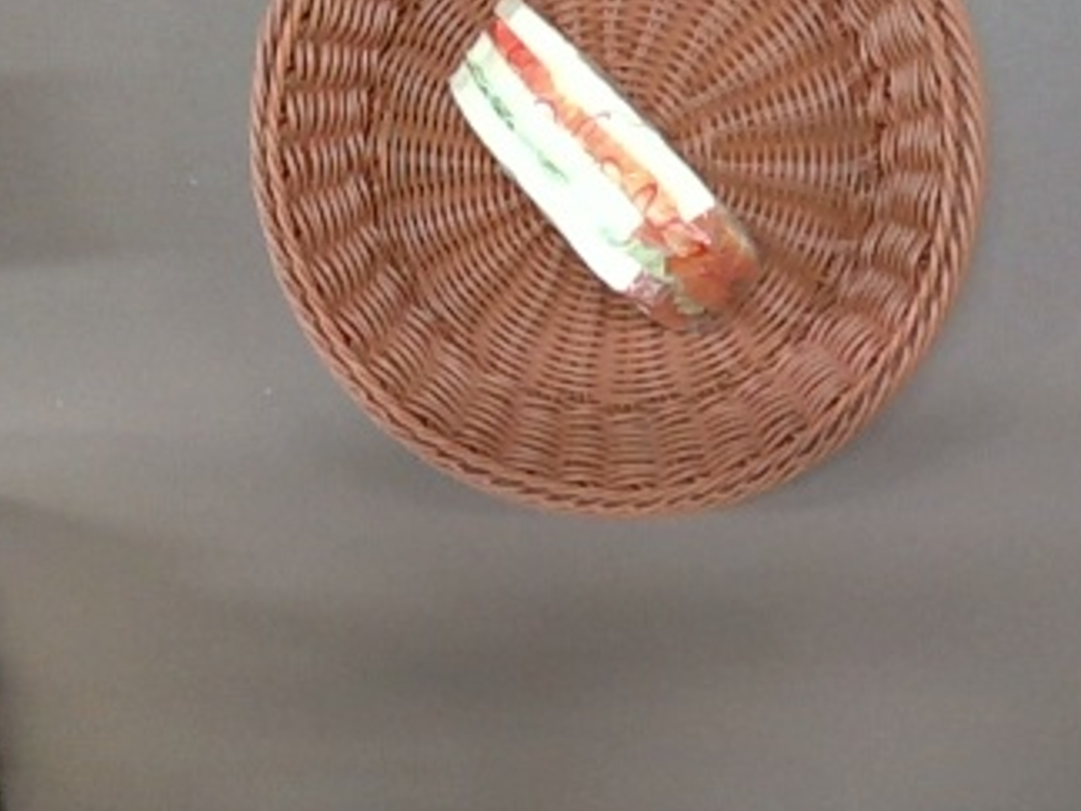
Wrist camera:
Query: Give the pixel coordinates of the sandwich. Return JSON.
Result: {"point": [602, 158]}
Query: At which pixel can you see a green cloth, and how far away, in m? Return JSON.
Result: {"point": null, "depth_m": null}
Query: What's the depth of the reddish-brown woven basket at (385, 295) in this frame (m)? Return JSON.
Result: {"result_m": 0.569}
